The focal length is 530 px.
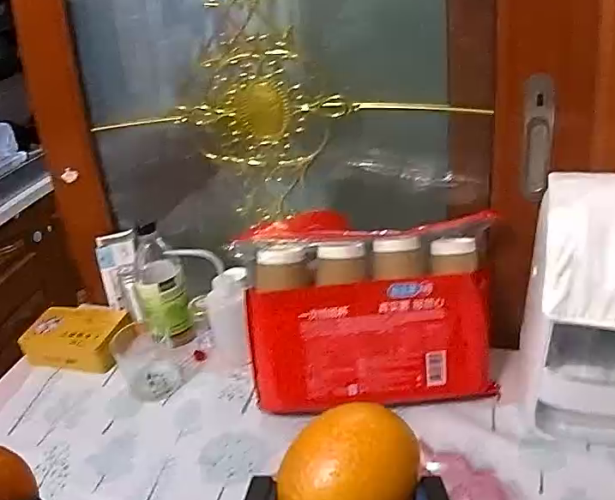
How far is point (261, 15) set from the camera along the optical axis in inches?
25.33

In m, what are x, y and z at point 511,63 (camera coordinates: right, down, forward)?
(0.231, -0.228, 0.559)

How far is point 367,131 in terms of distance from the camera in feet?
2.22

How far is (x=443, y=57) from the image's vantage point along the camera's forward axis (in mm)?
609

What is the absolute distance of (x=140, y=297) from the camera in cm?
75.4

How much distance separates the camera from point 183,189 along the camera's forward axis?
797 millimetres

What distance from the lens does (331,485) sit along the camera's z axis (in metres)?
0.10

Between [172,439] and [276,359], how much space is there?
0.17 meters

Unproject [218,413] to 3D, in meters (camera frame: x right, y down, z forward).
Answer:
(-0.117, 0.208, 0.645)

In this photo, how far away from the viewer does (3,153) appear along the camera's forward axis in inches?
64.91

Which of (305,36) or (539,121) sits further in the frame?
(305,36)

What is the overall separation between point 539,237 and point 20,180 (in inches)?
68.52

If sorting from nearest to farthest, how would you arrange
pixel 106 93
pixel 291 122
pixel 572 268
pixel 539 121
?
pixel 572 268 → pixel 539 121 → pixel 291 122 → pixel 106 93

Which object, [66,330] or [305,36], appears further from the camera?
[66,330]

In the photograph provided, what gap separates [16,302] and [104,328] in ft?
3.49

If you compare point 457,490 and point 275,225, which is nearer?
point 457,490

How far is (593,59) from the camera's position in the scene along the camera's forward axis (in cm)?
51.1

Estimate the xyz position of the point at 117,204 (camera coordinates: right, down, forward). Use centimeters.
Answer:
(-31.8, -8.6, 84.6)

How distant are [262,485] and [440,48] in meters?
0.61

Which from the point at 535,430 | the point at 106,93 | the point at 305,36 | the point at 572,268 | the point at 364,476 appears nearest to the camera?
the point at 364,476

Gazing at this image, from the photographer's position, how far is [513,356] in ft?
2.24

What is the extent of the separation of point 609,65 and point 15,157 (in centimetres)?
182.4

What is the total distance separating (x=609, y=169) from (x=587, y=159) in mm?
30
